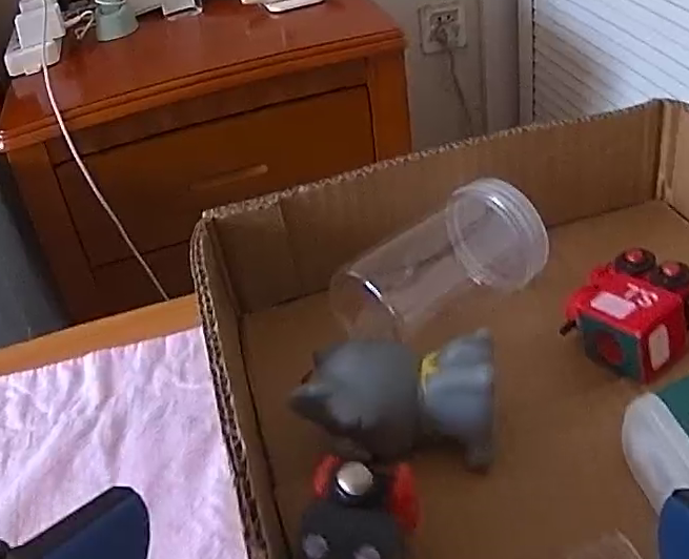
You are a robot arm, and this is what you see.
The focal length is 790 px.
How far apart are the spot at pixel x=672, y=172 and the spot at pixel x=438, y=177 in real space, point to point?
About 5.3 in, straight-line.
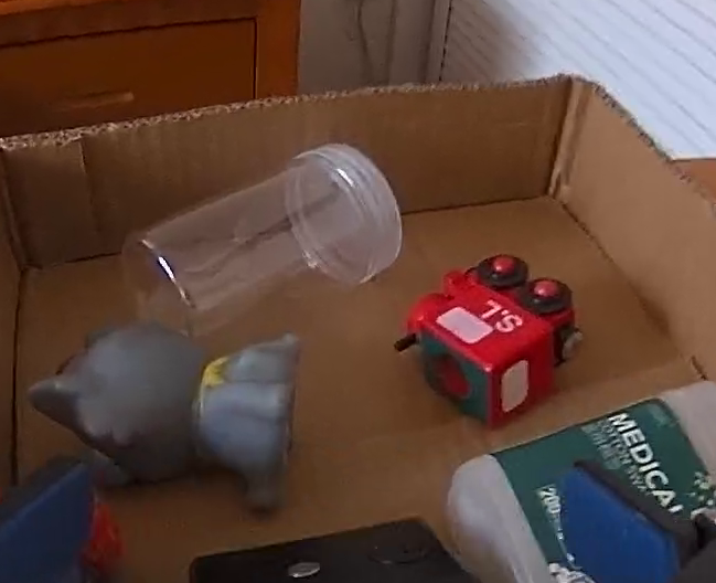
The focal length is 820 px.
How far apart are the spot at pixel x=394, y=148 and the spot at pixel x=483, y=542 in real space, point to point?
About 7.1 in, straight-line.
